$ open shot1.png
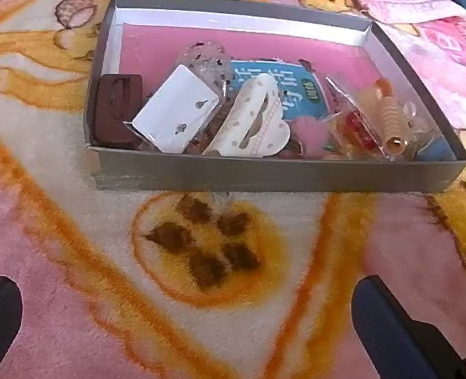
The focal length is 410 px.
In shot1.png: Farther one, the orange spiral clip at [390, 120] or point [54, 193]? As for the orange spiral clip at [390, 120] and point [54, 193], the farther away is the orange spiral clip at [390, 120].
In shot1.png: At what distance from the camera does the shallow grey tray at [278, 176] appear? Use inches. The estimated depth of the shallow grey tray at [278, 176] from the camera is 10.8 in.
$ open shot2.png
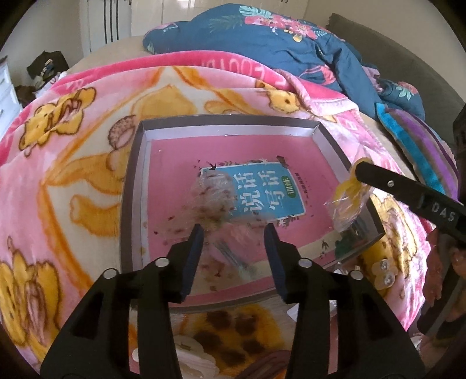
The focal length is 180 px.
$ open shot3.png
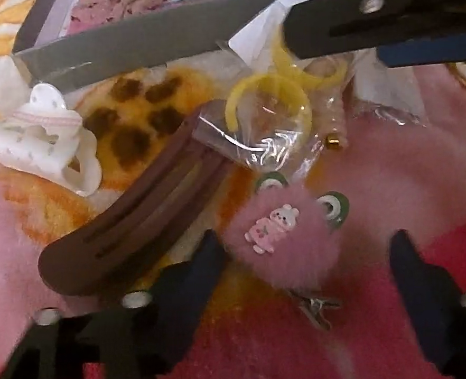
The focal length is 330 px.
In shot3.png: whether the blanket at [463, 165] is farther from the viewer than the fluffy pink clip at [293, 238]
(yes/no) Yes
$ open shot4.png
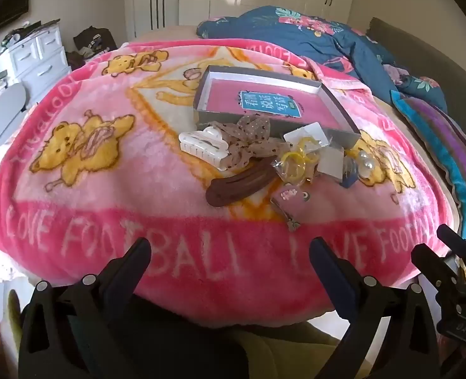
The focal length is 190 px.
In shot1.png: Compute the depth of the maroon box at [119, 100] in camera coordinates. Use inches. In camera coordinates, the maroon box at [119, 100] has a depth of 11.2 in.
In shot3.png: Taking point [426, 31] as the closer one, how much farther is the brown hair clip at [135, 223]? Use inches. The depth of the brown hair clip at [135, 223] exceeds that of point [426, 31] by 2.5 in.
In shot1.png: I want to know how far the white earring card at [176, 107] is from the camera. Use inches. The camera's distance to the white earring card at [176, 107] comes out to 10.9 in.
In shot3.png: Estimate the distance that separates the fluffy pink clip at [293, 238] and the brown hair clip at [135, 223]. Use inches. The actual distance between the fluffy pink clip at [293, 238] and the brown hair clip at [135, 223] is close to 2.5 in.
